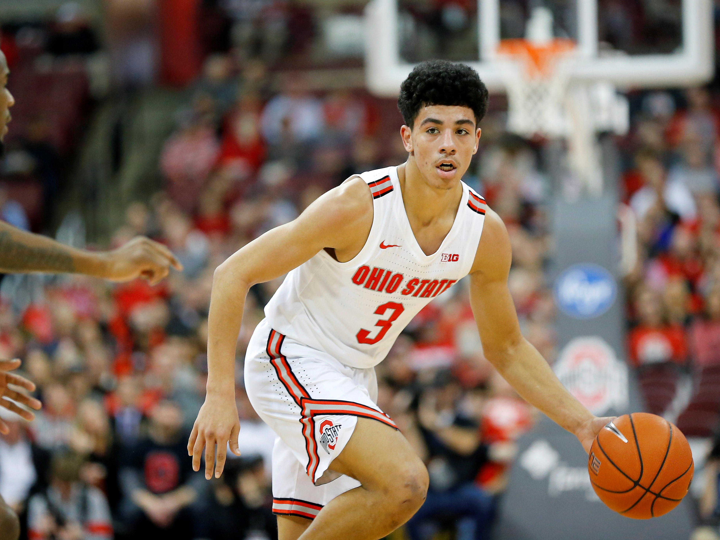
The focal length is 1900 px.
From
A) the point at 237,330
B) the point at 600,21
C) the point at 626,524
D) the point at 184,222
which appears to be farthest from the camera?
the point at 184,222

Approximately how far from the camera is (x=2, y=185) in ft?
91.5

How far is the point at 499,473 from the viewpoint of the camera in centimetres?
1619

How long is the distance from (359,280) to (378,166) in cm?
1736

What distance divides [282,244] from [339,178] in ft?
61.5

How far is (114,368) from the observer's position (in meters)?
20.9

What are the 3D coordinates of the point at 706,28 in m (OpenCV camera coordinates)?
(3.22, -2.24, 17.69)

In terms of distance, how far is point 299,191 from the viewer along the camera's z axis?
2584 centimetres

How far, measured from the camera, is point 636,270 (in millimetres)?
20798

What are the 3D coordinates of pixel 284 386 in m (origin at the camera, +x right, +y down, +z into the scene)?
(-0.30, 0.47, 7.68)

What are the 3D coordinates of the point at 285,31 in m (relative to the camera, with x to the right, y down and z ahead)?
(-1.32, -4.22, 33.72)

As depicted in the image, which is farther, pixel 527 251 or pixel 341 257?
pixel 527 251

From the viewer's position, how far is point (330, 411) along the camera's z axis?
7.31 metres

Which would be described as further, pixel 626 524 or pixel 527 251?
pixel 527 251

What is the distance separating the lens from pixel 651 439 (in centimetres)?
778

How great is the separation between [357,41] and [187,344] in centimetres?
1410

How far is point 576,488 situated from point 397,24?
20.5ft

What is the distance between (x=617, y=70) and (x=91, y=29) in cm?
1699

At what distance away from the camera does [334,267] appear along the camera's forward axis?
25.4ft

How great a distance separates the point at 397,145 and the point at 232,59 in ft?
26.0

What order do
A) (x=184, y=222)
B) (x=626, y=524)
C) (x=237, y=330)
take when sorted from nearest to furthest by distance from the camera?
(x=237, y=330) < (x=626, y=524) < (x=184, y=222)

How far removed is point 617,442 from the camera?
7786 mm

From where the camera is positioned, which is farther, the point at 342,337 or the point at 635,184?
the point at 635,184
